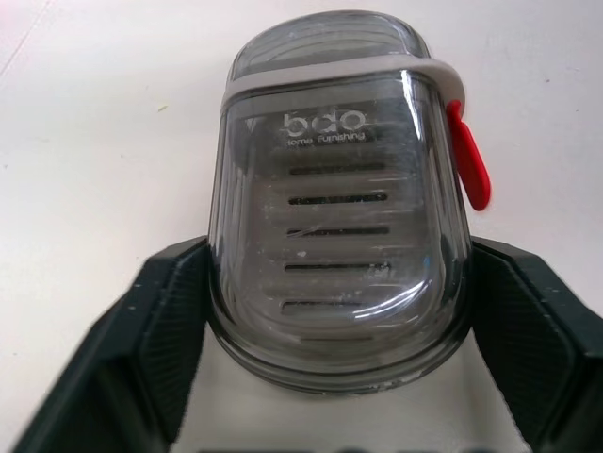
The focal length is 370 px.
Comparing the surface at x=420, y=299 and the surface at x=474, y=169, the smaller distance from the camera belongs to the surface at x=420, y=299.
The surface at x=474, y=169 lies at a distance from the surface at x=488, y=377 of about 2.0 in.
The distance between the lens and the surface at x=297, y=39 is 4.2 in.
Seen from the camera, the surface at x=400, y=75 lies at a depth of 3.6 in.
